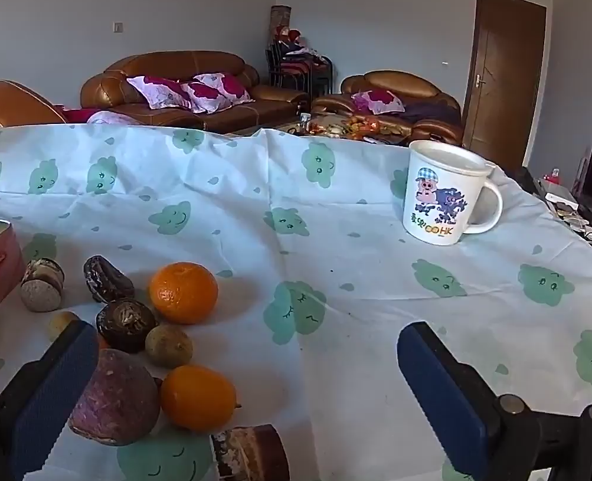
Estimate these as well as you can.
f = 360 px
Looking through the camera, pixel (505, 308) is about 11 in away.
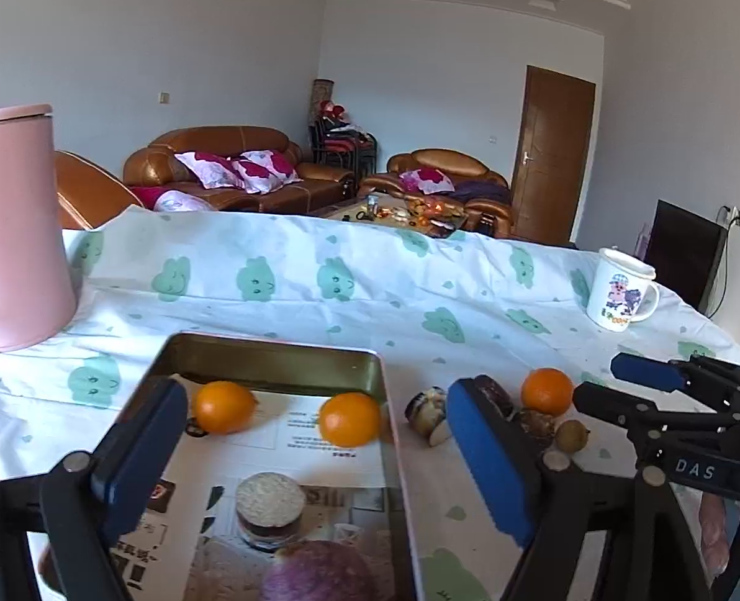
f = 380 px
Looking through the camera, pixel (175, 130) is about 97 in away.
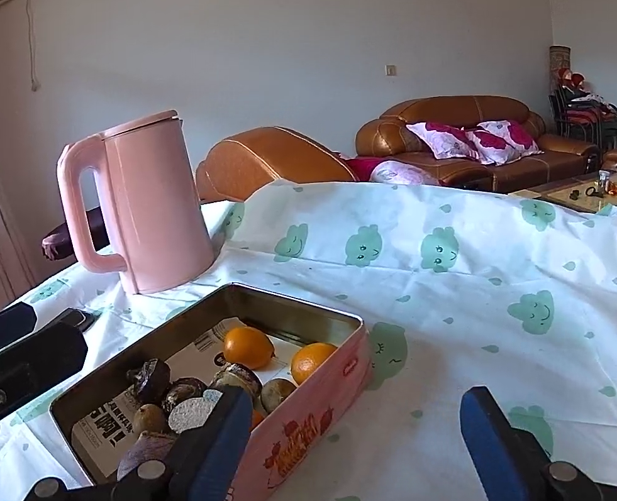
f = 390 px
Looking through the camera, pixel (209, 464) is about 3 in away.
